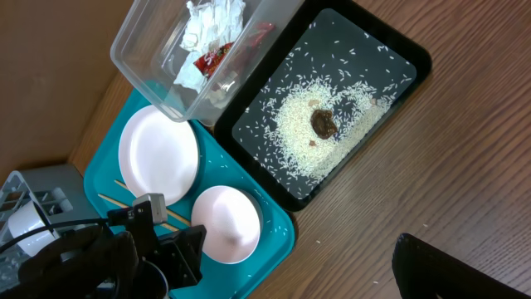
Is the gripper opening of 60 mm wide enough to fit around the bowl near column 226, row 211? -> nope
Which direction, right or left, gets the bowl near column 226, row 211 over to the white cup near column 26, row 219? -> left
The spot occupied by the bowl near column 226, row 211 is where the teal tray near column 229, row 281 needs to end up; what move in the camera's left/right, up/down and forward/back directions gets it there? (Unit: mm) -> 4 left / 126 up / 11 back
